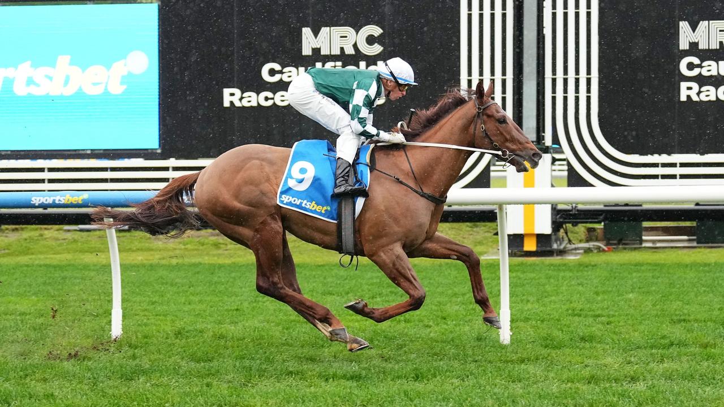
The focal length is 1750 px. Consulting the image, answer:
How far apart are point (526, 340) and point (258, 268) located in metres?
1.75

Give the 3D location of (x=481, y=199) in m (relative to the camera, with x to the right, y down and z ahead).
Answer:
(0.66, -0.02, 9.77)

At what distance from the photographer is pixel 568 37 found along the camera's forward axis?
18.8 m

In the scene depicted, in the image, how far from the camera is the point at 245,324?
1199 centimetres

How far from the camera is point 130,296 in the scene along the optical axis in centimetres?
1491

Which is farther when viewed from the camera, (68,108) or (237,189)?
(68,108)

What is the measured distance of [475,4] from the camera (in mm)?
18641

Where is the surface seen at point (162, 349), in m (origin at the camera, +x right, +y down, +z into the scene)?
(-1.13, 0.83, 9.95)

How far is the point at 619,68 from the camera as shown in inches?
734

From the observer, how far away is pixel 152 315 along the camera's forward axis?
12.9 m

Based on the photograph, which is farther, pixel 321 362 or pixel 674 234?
pixel 674 234

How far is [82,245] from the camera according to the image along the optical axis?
23781 millimetres

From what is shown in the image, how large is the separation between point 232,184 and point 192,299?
5.17 metres

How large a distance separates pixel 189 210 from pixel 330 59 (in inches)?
342

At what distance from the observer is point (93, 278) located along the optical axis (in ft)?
55.2

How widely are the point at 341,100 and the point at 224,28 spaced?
30.4 ft

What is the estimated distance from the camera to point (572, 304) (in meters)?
13.4

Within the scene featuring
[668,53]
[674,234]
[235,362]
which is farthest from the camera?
[674,234]

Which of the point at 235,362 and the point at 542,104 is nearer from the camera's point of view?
the point at 235,362

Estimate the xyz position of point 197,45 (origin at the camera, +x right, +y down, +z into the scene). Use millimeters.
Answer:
(-1774, -1707, 18906)

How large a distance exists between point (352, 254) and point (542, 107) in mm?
9787

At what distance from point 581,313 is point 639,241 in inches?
377

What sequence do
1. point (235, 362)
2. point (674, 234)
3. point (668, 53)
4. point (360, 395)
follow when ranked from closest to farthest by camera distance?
point (360, 395), point (235, 362), point (668, 53), point (674, 234)
